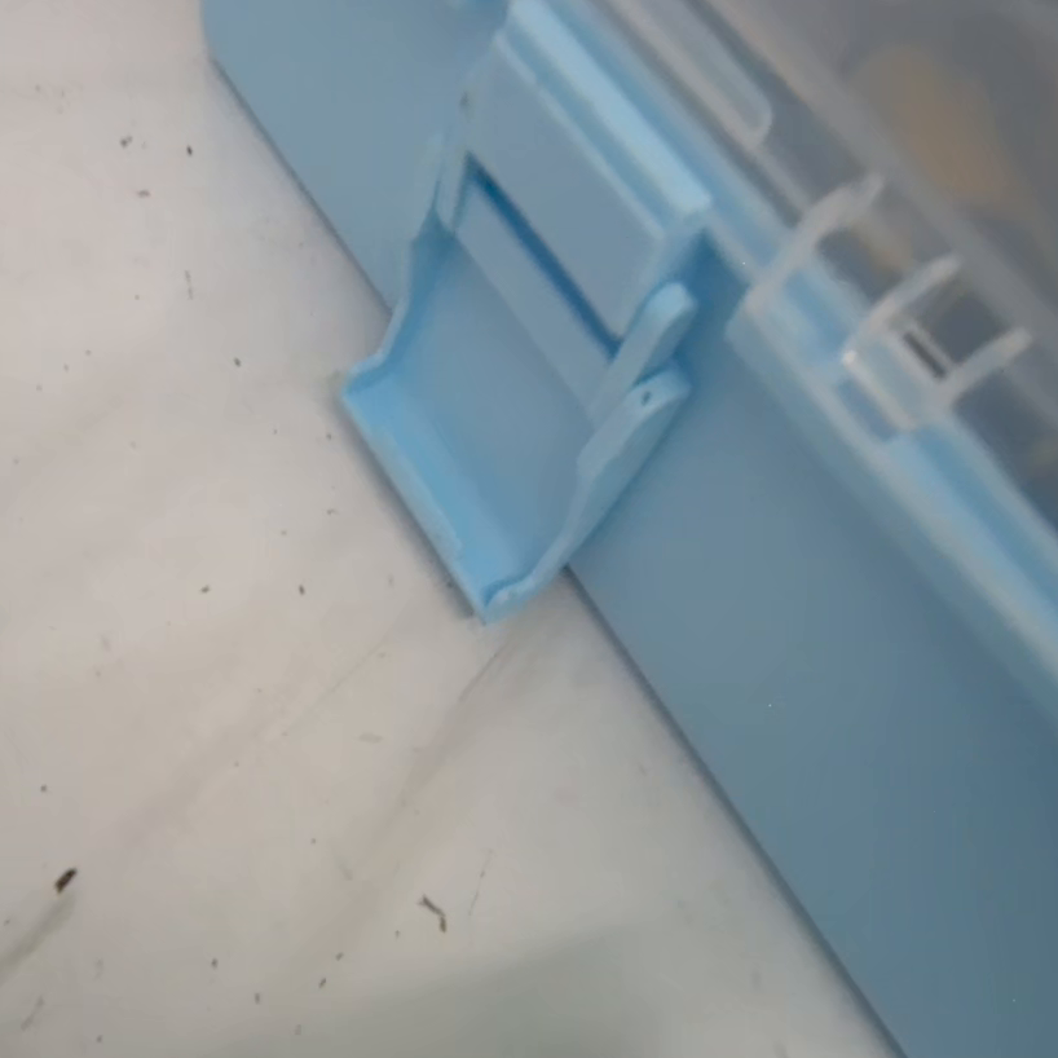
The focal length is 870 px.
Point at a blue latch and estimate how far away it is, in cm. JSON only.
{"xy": [512, 400], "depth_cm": 13.5}
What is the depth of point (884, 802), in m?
0.109
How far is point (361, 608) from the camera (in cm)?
14.5
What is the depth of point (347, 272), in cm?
17.2
